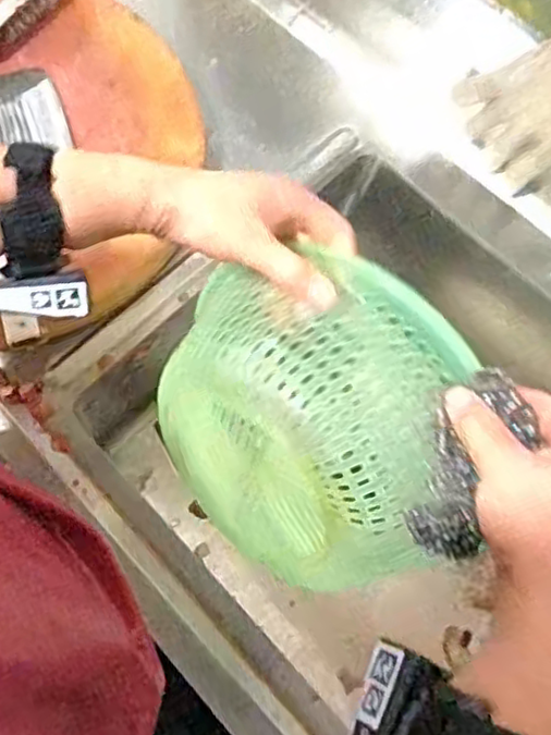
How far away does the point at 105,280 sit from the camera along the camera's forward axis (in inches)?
24.33

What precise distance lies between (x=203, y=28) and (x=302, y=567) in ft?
1.950

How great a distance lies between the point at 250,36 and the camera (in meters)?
0.780

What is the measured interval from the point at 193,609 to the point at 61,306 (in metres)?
0.286

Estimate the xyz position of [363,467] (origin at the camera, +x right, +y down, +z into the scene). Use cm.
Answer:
(4.3, 5.2, 40.5)

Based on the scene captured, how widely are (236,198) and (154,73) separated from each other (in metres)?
0.353

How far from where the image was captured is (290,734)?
21.71 inches

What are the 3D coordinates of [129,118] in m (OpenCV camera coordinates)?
(-0.146, -0.245, 0.663)

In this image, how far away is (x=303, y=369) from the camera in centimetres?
41.0

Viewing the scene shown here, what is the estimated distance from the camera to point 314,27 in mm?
779

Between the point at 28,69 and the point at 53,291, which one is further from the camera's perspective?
the point at 28,69

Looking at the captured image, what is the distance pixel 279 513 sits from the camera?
464 mm

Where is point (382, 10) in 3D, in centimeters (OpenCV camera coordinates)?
(10.2, -36.4, 72.2)

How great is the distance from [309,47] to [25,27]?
1.013ft

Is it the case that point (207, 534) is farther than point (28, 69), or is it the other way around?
point (207, 534)

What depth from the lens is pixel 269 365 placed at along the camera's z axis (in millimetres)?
415

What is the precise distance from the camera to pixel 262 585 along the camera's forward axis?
83.7cm

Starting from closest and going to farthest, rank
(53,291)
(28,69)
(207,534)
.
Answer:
1. (53,291)
2. (28,69)
3. (207,534)

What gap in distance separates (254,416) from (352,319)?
0.263ft

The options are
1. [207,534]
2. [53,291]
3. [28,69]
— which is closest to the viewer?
[53,291]

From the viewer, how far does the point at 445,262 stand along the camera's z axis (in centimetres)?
84.2

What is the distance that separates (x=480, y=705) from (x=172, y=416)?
0.251m
